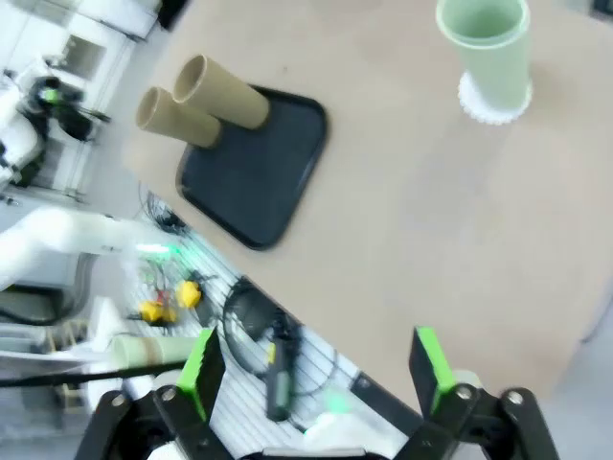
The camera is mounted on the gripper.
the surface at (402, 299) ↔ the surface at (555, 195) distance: 8.9in.
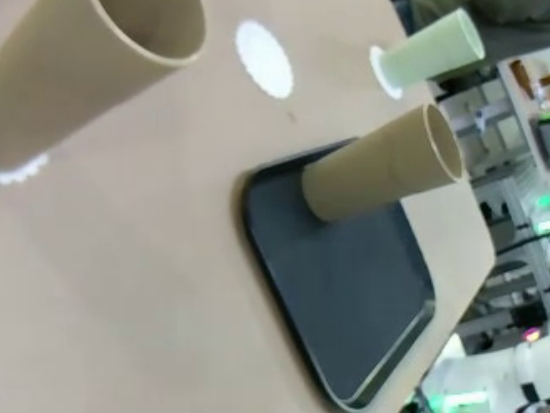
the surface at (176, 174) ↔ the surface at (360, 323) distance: 10.0in.
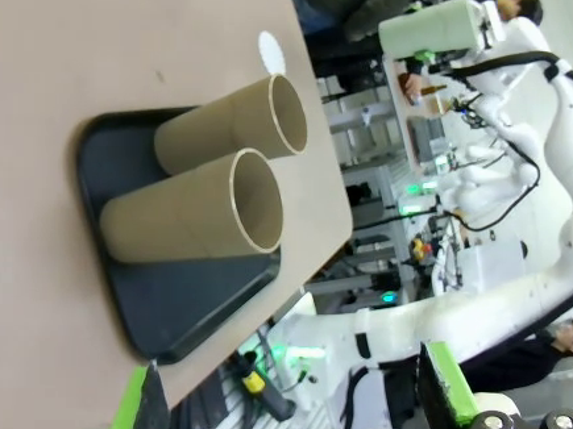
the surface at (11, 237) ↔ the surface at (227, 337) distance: 11.0in.
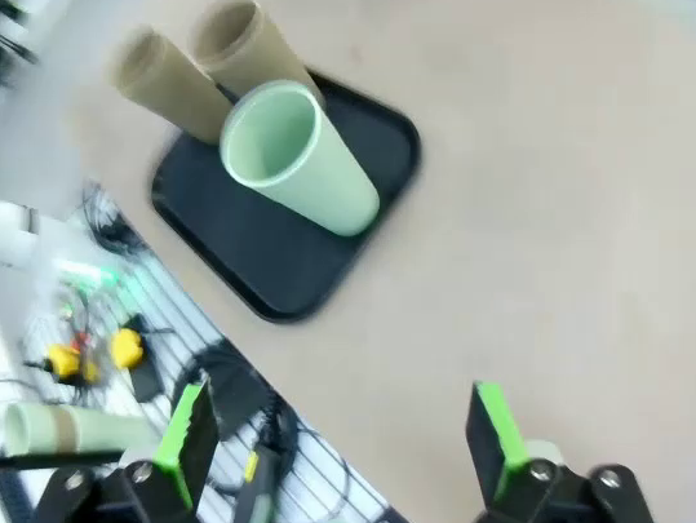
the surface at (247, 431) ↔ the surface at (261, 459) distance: 3.0in.
